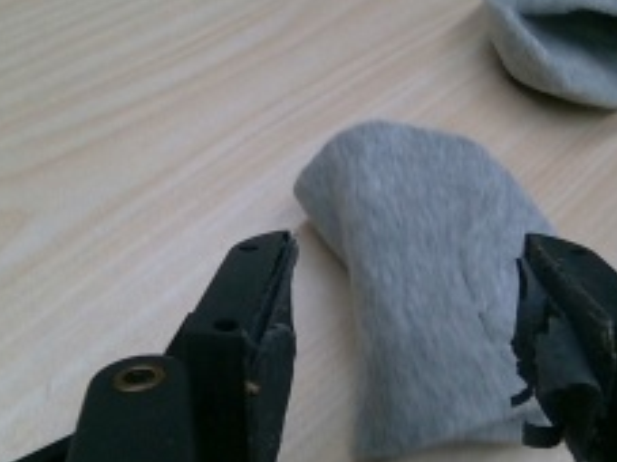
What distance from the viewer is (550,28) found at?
0.708ft

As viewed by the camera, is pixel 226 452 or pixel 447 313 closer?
pixel 226 452

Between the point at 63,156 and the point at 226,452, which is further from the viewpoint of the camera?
the point at 63,156

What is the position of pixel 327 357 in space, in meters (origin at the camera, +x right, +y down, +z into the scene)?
(0.005, 0.033, 0.151)

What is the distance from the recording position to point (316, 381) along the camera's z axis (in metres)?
0.147

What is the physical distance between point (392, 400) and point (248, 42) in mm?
151

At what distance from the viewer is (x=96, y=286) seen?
159 millimetres

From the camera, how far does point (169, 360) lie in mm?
75

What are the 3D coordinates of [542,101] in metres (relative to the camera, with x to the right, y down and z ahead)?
(0.089, -0.049, 0.217)

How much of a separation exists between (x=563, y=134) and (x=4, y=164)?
0.605ft

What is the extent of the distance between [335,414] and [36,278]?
0.086 meters

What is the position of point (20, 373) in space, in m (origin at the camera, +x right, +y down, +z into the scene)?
(-0.068, 0.034, 0.144)

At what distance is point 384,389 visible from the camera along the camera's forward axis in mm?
128

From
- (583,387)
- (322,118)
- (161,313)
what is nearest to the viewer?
(583,387)

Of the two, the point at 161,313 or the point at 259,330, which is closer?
the point at 259,330

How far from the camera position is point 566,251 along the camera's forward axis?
9.3 centimetres

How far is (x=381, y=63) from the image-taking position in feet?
0.731

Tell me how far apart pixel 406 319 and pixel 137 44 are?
0.149 metres

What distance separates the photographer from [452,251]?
0.144 meters

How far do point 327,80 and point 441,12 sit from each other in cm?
6.9

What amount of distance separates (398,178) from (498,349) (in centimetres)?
4.8

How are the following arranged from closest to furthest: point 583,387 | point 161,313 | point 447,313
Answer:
point 583,387 < point 447,313 < point 161,313

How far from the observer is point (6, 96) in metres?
0.198
